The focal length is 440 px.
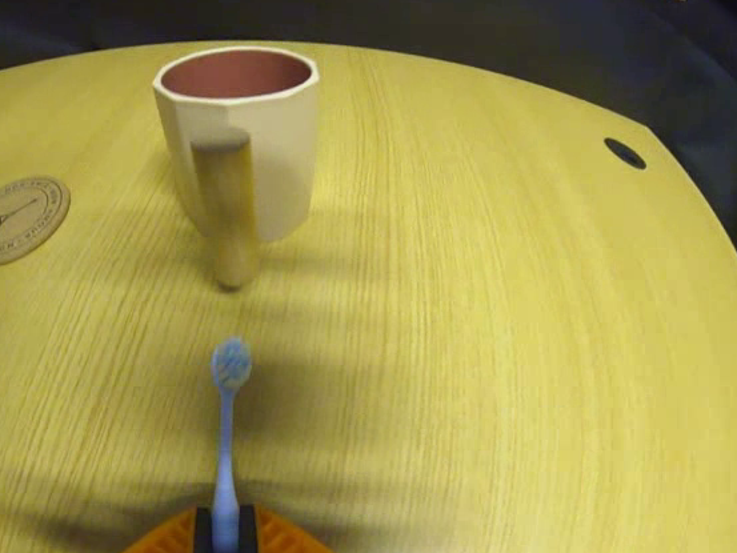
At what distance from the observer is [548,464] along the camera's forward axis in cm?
18.1

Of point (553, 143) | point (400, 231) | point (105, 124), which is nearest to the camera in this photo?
point (400, 231)

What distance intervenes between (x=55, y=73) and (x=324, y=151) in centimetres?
39.2

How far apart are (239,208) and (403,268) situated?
108mm

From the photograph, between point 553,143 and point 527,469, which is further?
point 553,143

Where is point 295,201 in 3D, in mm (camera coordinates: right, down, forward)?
(-37, -45, 223)

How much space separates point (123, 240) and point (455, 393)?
0.205 metres

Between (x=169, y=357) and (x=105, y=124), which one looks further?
(x=105, y=124)

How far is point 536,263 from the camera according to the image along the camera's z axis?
0.260 metres

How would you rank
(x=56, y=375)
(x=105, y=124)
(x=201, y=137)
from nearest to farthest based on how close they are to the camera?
(x=201, y=137)
(x=56, y=375)
(x=105, y=124)

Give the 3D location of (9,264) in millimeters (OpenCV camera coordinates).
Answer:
(-212, -15, 193)

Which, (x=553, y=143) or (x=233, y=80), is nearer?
(x=233, y=80)

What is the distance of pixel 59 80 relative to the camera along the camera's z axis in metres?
0.359

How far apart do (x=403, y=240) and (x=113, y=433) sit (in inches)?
7.54

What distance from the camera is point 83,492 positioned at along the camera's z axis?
0.128 meters

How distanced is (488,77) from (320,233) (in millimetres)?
371

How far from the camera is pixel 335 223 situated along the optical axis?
0.821ft

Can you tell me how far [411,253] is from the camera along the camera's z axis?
24.4 cm

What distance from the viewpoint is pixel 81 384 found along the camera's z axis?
159 millimetres

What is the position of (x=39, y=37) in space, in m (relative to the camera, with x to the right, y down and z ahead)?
(-0.381, -0.393, 0.361)

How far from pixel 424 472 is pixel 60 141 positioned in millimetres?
376

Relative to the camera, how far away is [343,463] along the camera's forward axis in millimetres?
164

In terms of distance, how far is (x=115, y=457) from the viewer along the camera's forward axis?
142mm
